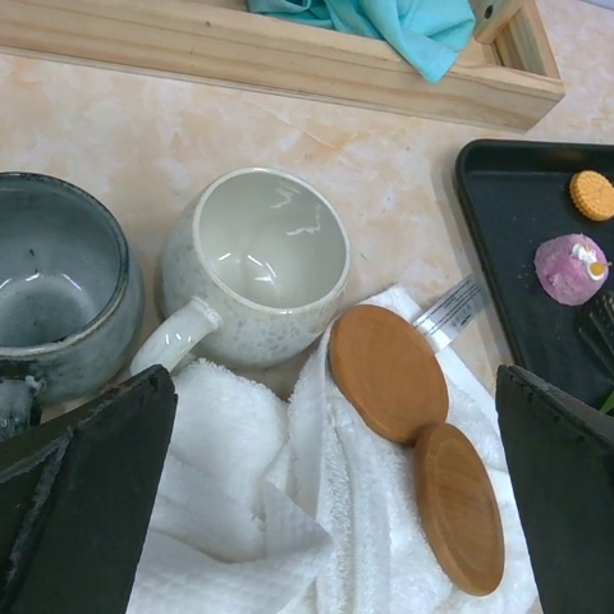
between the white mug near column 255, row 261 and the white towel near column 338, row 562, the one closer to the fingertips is the white towel.
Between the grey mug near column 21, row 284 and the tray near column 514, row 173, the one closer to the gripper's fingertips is the grey mug.
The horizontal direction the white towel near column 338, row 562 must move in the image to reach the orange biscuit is right.
